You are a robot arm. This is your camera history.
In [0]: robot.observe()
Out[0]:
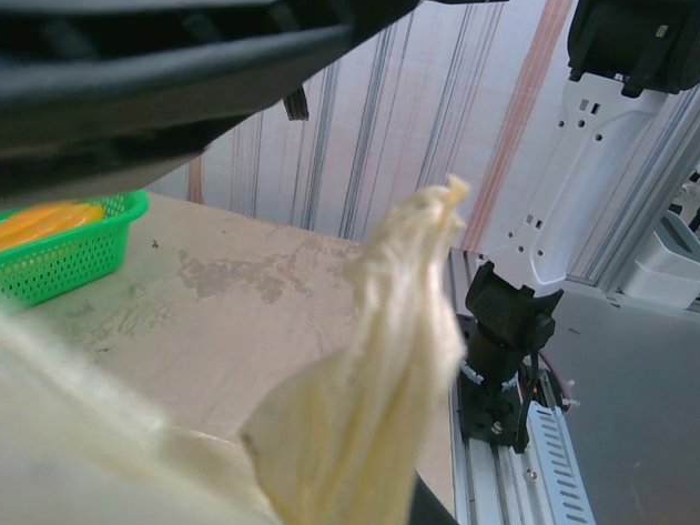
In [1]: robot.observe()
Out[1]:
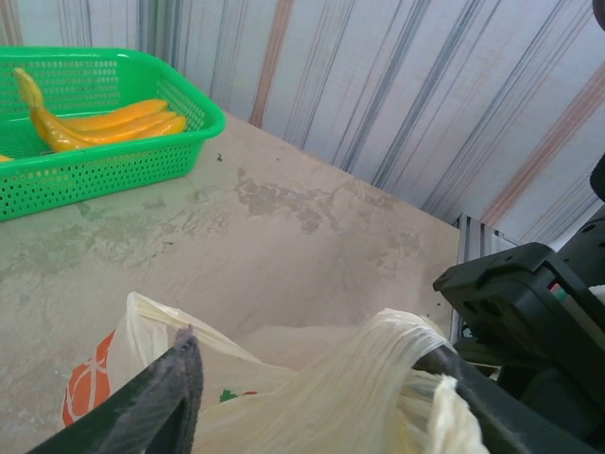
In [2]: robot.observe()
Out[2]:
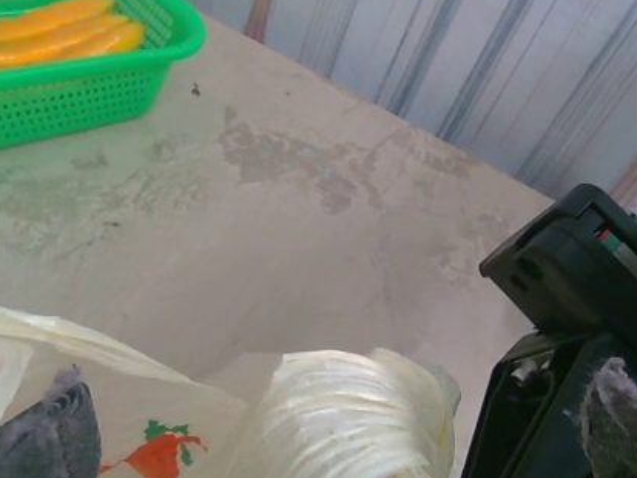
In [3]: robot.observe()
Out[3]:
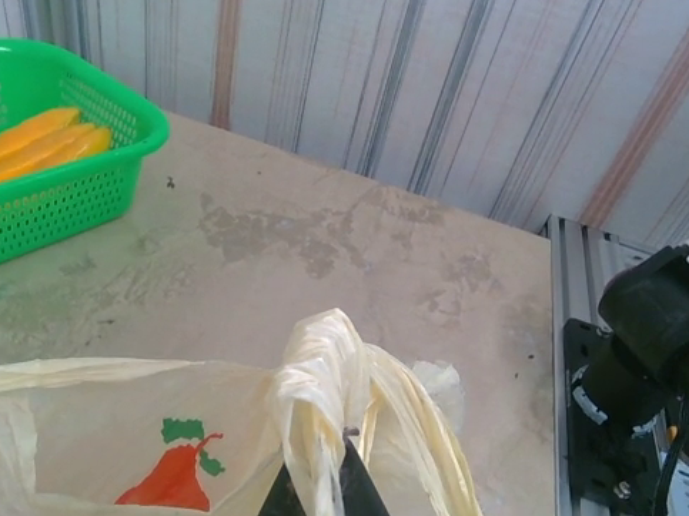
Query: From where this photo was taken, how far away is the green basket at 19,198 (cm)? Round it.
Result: 42 cm
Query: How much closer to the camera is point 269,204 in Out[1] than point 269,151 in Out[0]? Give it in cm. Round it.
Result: 18 cm
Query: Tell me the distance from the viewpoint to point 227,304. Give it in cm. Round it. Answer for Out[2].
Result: 46 cm
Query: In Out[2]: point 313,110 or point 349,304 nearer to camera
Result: Point 349,304
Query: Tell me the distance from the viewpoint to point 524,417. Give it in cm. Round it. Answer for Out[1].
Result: 6 cm
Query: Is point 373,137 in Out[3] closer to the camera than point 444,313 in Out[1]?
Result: Nope
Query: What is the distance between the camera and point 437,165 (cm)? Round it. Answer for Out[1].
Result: 71 cm
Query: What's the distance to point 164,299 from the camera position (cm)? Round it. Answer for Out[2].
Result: 45 cm
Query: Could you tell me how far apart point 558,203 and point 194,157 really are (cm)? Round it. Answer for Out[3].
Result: 46 cm
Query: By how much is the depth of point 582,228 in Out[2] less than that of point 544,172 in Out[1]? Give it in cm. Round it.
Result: 49 cm
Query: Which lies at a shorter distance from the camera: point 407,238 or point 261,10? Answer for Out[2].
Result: Point 407,238
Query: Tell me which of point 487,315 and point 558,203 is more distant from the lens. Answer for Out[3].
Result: Point 558,203
